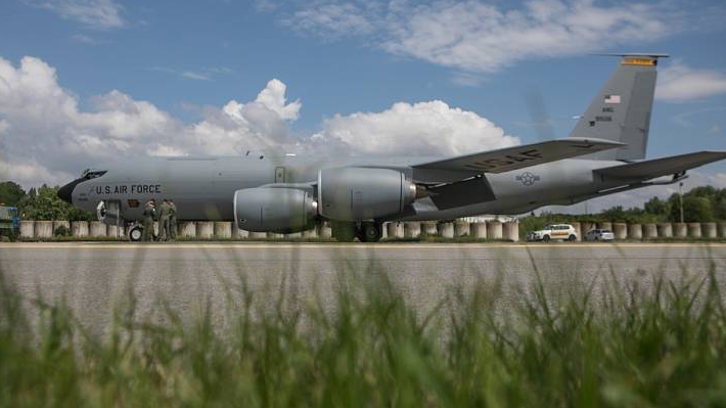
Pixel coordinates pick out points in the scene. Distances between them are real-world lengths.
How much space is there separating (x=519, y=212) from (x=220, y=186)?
855cm

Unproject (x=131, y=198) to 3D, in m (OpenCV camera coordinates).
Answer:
(-6.55, -0.14, 16.94)

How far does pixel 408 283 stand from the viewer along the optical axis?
14.4ft

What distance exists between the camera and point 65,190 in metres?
17.3

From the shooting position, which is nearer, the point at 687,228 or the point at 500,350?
the point at 500,350

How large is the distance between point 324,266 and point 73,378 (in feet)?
15.0

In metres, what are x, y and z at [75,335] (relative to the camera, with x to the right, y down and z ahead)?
(-1.13, 0.52, 2.36)

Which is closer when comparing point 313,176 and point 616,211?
point 313,176

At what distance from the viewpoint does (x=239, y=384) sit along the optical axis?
1.28 metres

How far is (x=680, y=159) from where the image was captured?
15276 millimetres

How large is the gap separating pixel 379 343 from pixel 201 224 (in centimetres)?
2921

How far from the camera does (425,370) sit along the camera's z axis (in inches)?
44.3

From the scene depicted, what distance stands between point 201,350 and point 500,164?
1455 centimetres

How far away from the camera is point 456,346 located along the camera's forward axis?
1727 millimetres

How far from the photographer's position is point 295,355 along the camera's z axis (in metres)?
1.56

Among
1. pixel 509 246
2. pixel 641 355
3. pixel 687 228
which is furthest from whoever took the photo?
pixel 687 228

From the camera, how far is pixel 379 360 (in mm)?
1509

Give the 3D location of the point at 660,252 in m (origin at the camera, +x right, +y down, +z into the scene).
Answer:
(4.49, 0.73, 9.30)

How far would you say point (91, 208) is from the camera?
675 inches

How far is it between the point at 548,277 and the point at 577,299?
152 cm

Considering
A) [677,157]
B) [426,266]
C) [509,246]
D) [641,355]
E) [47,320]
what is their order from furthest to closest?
[677,157] → [509,246] → [426,266] → [47,320] → [641,355]

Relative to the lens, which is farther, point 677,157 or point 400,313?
point 677,157

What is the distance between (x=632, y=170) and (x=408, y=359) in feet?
55.4
